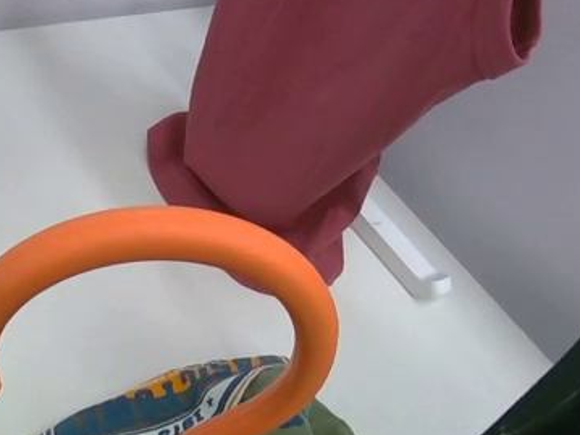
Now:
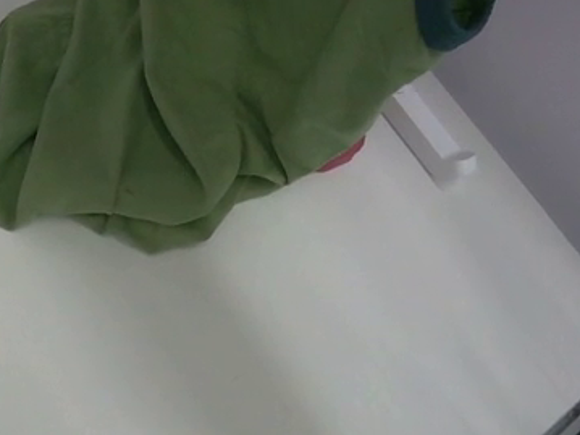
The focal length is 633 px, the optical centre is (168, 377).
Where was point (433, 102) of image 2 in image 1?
[411, 231]
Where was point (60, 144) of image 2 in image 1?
hidden
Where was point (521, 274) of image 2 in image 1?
[500, 383]
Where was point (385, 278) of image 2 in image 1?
[369, 386]
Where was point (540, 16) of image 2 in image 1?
[498, 161]
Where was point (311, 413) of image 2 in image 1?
out of view
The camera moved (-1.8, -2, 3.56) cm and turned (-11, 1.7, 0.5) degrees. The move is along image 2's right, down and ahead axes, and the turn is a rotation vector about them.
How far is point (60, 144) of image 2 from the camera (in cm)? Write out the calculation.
Same point in image 1: hidden, so can't triangulate
Depth ~ 42.9 cm
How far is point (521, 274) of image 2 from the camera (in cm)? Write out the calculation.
Same point in image 1: (500, 383)
Lens distortion: small
Without the rotation = (500, 383) rotated by (11, -1.7, -0.5) degrees = (481, 258)
Disparity in x = 481 - 521 = -40 px
Pixels from centre = 481 - 168 = 313 px
Depth = (focal length * move right - pixels from centre * move ahead) / disparity = (633 * (-1.8) - 313 * 3.56) / (-40) = (-1139.4 - 1114.28) / (-40) = -2253.68 / (-40) = 56.3 cm
